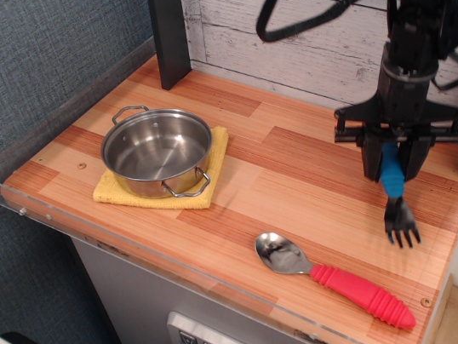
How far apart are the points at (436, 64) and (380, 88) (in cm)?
5.3
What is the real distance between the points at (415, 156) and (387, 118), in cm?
4.6
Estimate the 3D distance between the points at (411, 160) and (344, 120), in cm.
6.8
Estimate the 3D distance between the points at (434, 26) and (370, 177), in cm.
14.2
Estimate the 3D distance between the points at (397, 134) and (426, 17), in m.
0.099
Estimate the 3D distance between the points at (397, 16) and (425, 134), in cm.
9.7
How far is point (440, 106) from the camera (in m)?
0.415
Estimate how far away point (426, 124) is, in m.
0.417
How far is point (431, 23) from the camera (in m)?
0.352
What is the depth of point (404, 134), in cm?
42.1
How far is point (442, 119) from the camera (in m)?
0.406
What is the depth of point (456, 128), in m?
0.419
